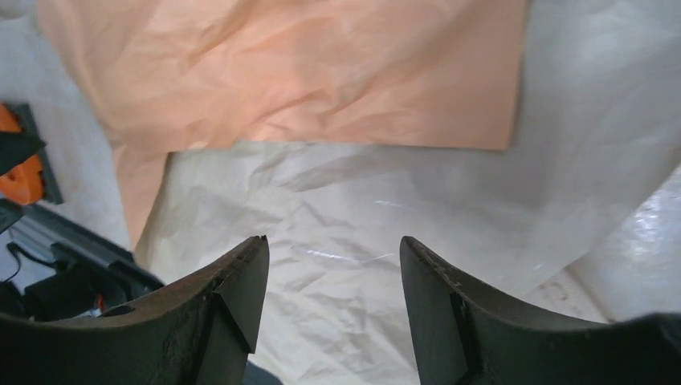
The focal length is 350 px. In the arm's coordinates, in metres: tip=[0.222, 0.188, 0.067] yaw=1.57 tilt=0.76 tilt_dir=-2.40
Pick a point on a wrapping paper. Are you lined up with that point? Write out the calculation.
Wrapping paper: at (201, 74)
Where the gripper would land if it went straight down: (384, 206)
Offset right in the picture ≈ -0.120 m
Offset up in the picture ≈ 0.068 m
Picture right, in the arm's axes = (cos(yaw), sin(yaw)) = (cos(1.57), sin(1.57)) = (0.001, 1.000)
Picture up, in the arm's axes = (-sin(yaw), cos(yaw)) = (-1.000, 0.001)
Move = offset right * picture right + offset up * picture up = -0.120 * (0.001, 1.000) + 0.068 * (-1.000, 0.001) = (-0.068, -0.120) m
Target = tip + move = (0.222, 0.188) + (-0.068, -0.120) = (0.154, 0.068) m
Length of the move = sqrt((-0.068)^2 + (-0.120)^2) = 0.138 m
Lined up (within 0.02 m)? 0.138 >= 0.02, so no
